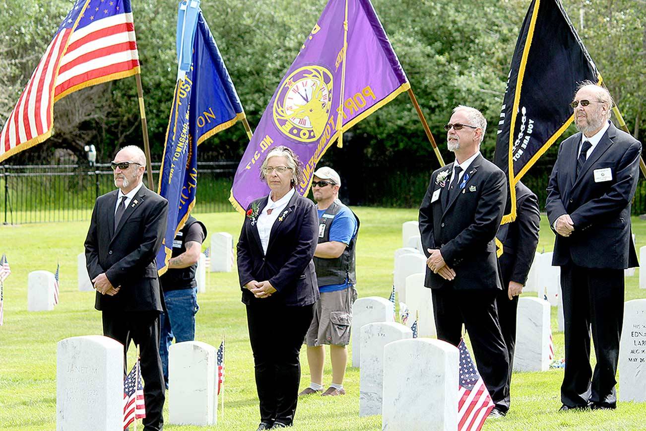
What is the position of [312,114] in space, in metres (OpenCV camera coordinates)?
(-0.11, -1.00, 20.84)

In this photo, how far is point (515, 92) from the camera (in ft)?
57.3

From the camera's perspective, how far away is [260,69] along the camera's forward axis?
78.4 meters

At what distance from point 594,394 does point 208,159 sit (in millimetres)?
63280

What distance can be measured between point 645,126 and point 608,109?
56925 mm

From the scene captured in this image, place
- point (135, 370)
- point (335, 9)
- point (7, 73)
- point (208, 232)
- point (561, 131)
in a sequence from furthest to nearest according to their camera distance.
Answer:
point (7, 73), point (208, 232), point (335, 9), point (561, 131), point (135, 370)

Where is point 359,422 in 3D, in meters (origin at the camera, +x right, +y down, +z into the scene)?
(0.26, 1.47, 14.80)

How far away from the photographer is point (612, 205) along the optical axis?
14.3 m

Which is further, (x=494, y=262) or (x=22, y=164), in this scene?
(x=22, y=164)

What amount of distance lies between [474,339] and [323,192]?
4498 mm

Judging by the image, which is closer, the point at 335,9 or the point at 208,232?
the point at 335,9

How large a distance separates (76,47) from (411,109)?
55.0 meters

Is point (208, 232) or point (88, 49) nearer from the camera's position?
point (88, 49)

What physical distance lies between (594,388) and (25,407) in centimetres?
555

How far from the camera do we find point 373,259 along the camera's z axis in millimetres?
47469

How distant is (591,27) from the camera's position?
6172cm

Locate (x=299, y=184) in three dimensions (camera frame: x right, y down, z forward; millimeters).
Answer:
(-180, -237, 15953)

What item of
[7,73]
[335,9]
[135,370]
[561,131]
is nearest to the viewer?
[135,370]

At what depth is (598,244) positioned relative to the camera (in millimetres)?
14477

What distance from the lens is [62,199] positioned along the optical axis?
228 feet

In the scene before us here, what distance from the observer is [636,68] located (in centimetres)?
5809

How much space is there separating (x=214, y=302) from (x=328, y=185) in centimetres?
1519

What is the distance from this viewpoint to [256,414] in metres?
17.0
